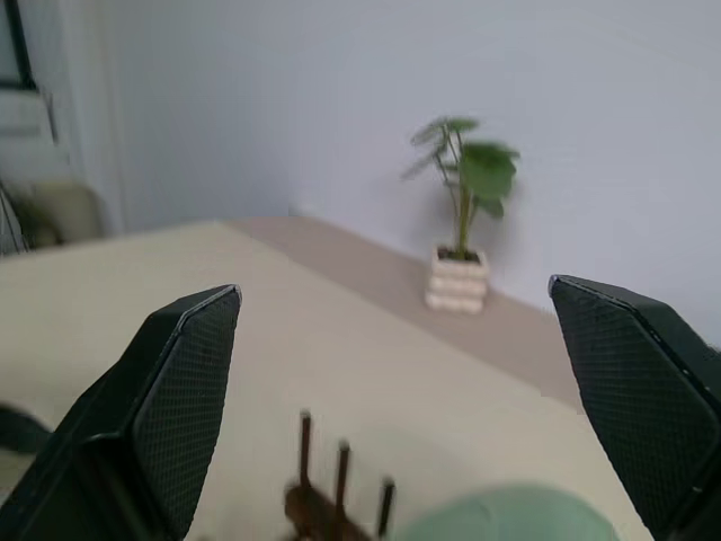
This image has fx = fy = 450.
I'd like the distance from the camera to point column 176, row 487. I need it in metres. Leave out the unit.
0.067
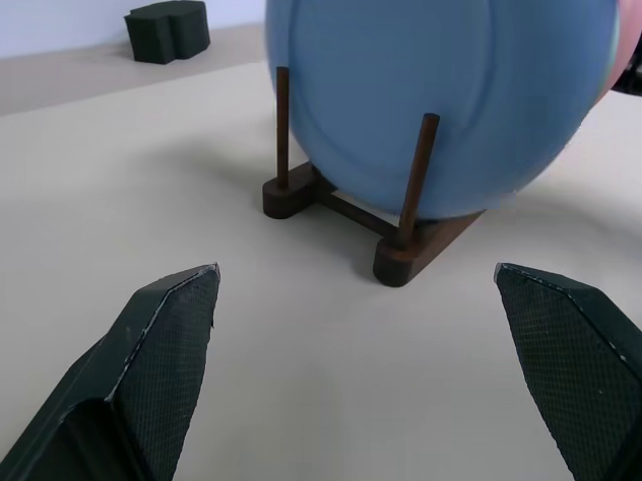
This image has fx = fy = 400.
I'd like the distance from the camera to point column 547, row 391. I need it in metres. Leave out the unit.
0.081
